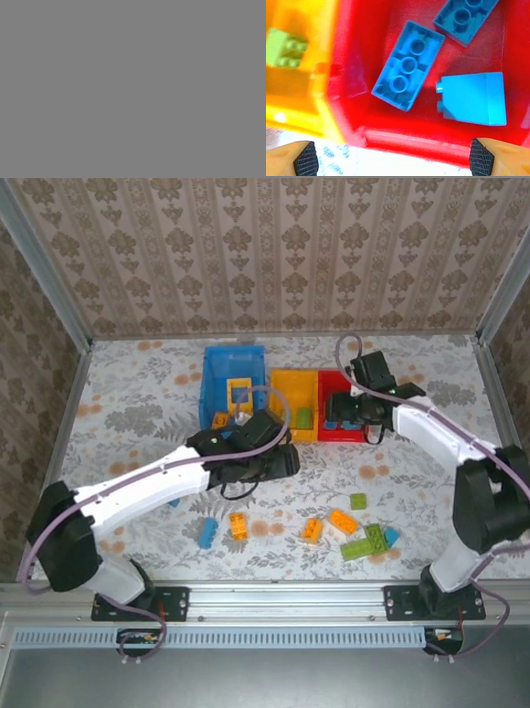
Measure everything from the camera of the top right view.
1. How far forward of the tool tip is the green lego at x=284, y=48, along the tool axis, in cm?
12.5 centimeters.
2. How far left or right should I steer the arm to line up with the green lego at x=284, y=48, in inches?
Left: 3.6 inches.
